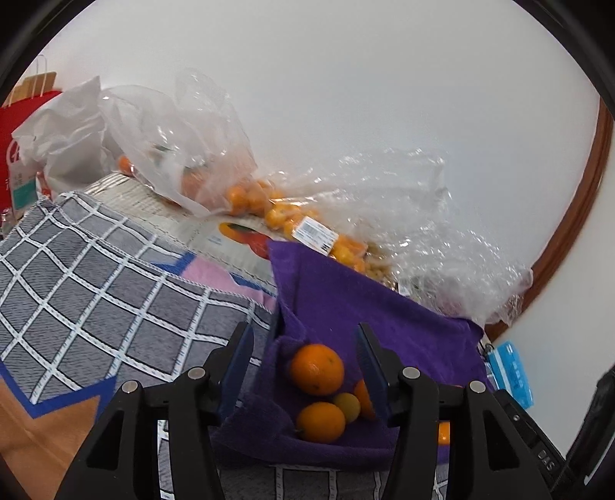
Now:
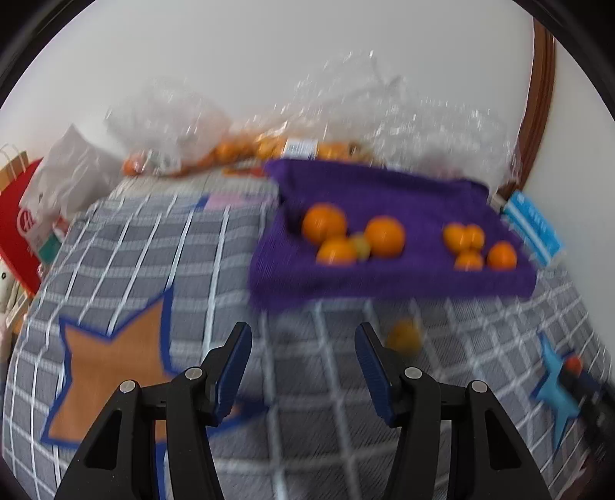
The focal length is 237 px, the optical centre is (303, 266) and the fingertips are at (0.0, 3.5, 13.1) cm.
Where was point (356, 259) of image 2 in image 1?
[341, 426]
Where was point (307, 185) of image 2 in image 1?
[310, 296]
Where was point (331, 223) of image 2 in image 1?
[326, 372]
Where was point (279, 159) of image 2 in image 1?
[289, 239]
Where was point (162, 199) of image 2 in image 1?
[139, 230]
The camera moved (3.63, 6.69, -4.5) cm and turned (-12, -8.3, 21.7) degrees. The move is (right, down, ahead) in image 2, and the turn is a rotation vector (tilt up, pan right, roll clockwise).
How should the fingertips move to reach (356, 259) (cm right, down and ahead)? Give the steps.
Same point in image 1: (341, 426)
Lens distortion: too large to triangulate
Depth ≈ 18.6 cm
Right of the camera = (x - centre x) · depth / focal length = (356 - 303) · 18.6 / 237 = 4.2 cm
Down from the camera = (y - centre y) · depth / focal length = (259 - 266) · 18.6 / 237 = -0.5 cm
Offset = (right, down, depth) - fingertips = (4.2, -0.5, 18.6) - (0.0, 3.5, 13.1) = (4.2, -4.0, 5.5) cm
Between the fingers? no
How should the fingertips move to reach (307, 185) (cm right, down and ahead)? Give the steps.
Same point in image 1: (310, 296)
Lens distortion: small
With the camera's turn undone = (310, 296) rotated by (12, 8.3, -21.7) degrees = (345, 236)
Shift in y = 236 - 185 = 51 px
Pixels from centre = 236 - 266 = -30 px
Depth = (focal length · move down - pixels from centre · move ahead) / shift = (237 · 6.69 - (-30) · (-4.5)) / 51 = (1585.53 - 135) / 51 = 1450.53 / 51 = 28.4 cm
Right of the camera ≈ 0.5 cm
Down from the camera ≈ -10.1 cm
Offset = (right, down, depth) - fingertips = (0.5, -10.1, 28.4) - (0.0, 3.5, 13.1) = (0.5, -13.6, 15.3) cm
Between the fingers? no
